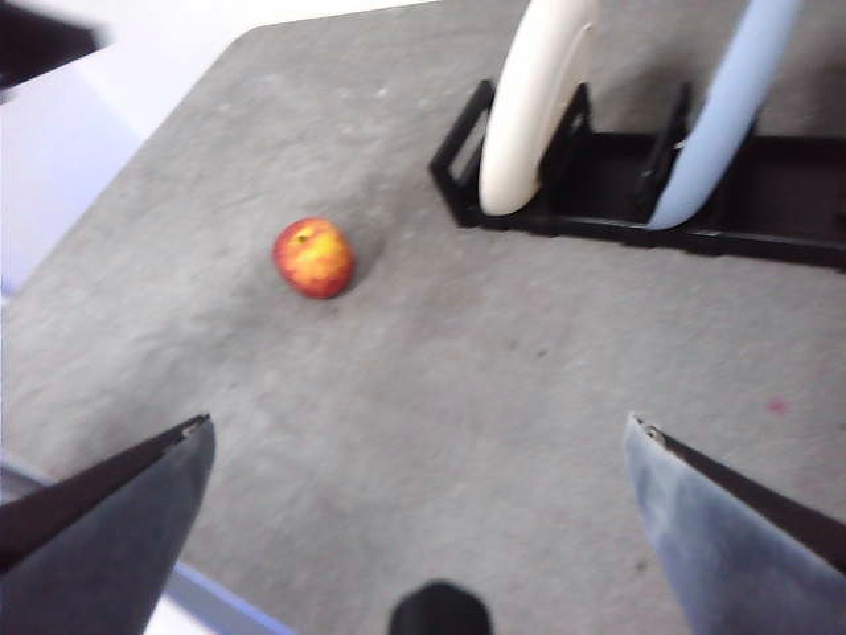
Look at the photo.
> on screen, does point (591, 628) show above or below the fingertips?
In the photo, point (591, 628) is below the fingertips.
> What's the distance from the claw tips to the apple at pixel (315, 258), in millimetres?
My estimate: 429 mm.
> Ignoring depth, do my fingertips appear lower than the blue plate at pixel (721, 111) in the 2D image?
Yes.
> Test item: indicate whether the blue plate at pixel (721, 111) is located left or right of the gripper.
My answer: right.
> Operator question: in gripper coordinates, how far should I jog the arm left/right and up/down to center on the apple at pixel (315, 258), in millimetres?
In gripper coordinates, pointing the fingers straight at the apple at pixel (315, 258) calls for a shift of 107 mm to the left and 75 mm down.
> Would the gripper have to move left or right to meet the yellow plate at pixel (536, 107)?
I'm going with right.
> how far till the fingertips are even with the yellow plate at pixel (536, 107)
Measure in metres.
The yellow plate at pixel (536, 107) is 0.317 m ahead.
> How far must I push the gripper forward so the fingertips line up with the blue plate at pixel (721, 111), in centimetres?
22.9 cm or so.
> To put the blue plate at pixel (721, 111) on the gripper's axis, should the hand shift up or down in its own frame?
In the gripper frame, the vertical direction toward the blue plate at pixel (721, 111) is up.
